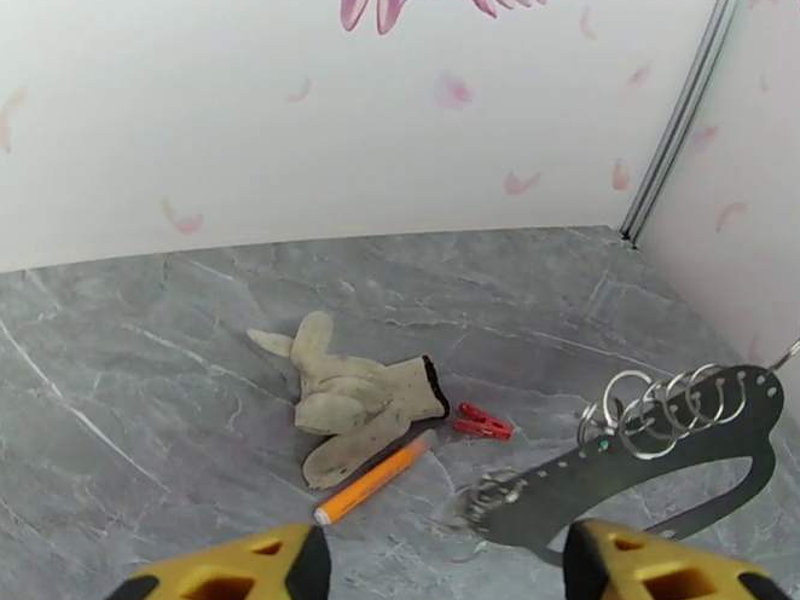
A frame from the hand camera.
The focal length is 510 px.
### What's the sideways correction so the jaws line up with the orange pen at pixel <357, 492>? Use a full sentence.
Measured left/right from the fingertips, the orange pen at pixel <357, 492> sits 0.08 m left.

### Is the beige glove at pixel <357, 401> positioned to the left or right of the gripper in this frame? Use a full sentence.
Measured against the claw, the beige glove at pixel <357, 401> lies left.

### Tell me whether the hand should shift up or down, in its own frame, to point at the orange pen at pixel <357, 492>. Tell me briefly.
The gripper should go down.

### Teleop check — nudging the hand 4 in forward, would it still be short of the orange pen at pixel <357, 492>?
Yes

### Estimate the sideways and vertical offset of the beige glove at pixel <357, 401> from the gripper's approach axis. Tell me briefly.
Shift 0.08 m left and 0.18 m down.

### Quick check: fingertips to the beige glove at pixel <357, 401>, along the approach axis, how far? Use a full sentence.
In the pointing direction, the distance still to close between the jaws and the beige glove at pixel <357, 401> is 0.26 m.

